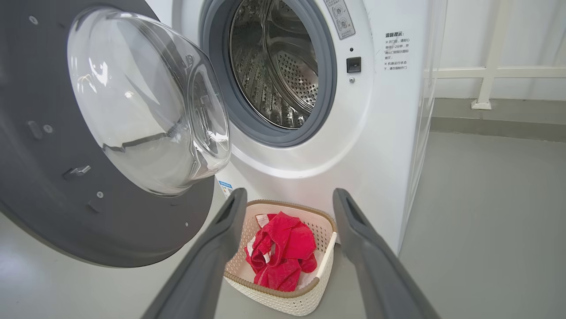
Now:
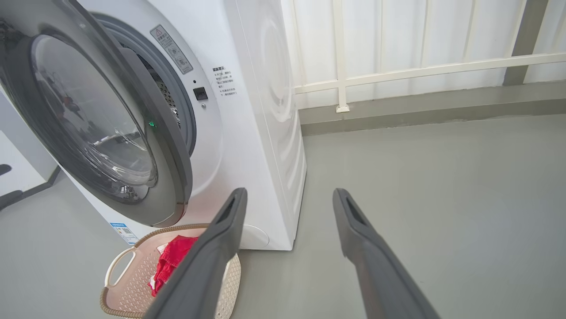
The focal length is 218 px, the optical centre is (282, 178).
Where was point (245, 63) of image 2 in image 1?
[429, 30]
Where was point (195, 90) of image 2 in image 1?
[349, 60]
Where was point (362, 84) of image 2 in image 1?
[515, 78]
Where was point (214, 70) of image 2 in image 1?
[387, 35]
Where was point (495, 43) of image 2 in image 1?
out of view
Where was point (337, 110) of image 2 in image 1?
[473, 105]
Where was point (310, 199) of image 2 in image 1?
[422, 207]
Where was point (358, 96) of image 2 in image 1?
[505, 92]
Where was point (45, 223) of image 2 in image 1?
hidden
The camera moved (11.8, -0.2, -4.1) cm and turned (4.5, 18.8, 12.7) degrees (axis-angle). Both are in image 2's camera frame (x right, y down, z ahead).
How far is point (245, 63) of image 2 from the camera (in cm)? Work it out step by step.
Same point in image 1: (429, 30)
Lens distortion: too large to triangulate
Estimated depth ≈ 39.5 cm
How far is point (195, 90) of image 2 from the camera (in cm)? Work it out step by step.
Same point in image 1: (349, 60)
Lens distortion: small
Corrected for the turn = (349, 60) rotated by (-4.5, -18.8, -12.7) degrees = (251, 81)
Disparity in x = 251 - 195 = 56 px
Pixels from centre = 251 - 282 = -31 px
Depth = (focal length × move right - pixels from centre × move ahead) / disparity = (218 × 11.8 - (-31) × (-4.1)) / 56 = (2572.4 - 127.1) / 56 = 2445.3 / 56 = 43.7 cm
